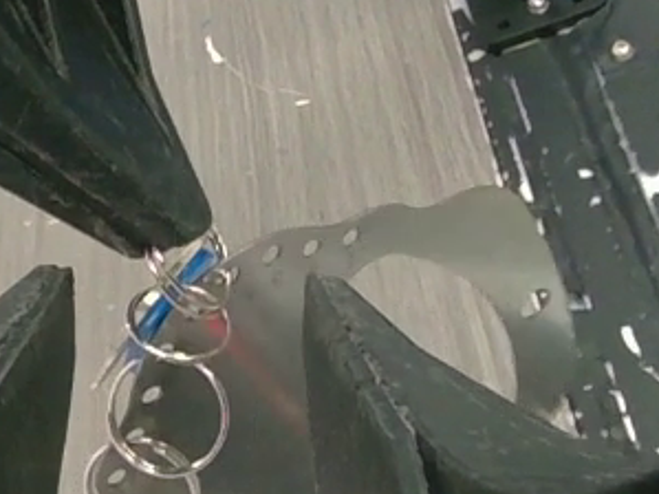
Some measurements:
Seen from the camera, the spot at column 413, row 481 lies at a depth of 0.077m.
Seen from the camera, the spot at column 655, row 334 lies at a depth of 0.429m.
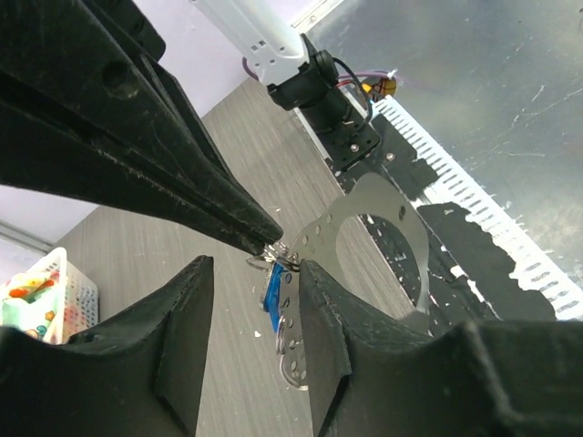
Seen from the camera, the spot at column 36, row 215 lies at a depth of 0.900m.
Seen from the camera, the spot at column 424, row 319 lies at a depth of 0.415m.
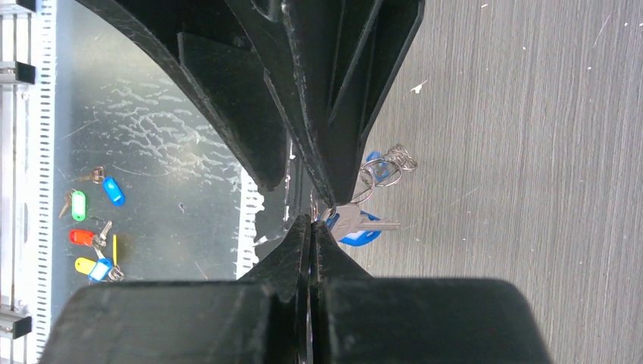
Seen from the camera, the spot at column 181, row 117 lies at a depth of 0.480m.
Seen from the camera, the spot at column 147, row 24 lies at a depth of 0.103m.
